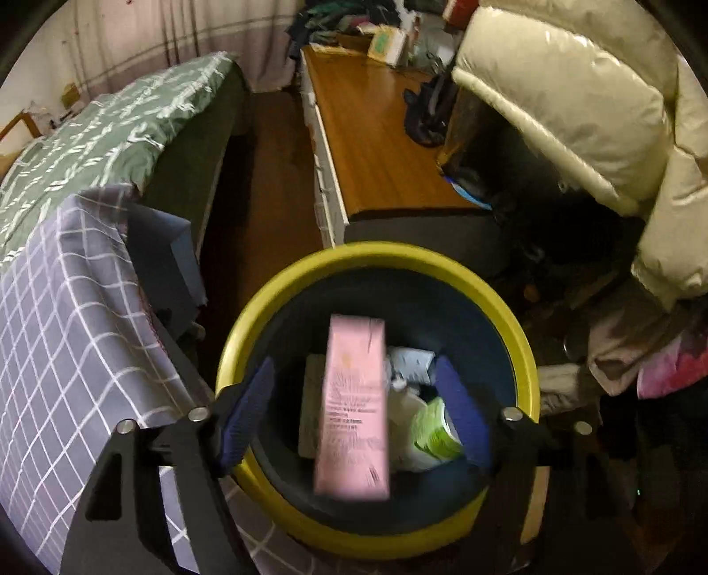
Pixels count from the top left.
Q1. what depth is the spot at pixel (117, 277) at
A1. I'd estimate 14.8 centimeters.

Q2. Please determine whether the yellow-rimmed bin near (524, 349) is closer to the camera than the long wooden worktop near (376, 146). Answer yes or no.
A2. Yes

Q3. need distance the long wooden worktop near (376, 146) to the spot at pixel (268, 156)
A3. Just about 119.7 centimeters.

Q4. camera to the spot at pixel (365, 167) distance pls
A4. Looks like 48.0 centimeters.

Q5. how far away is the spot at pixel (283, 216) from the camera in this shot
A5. About 120.8 centimeters from the camera.

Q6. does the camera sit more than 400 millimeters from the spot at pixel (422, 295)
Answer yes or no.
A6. No

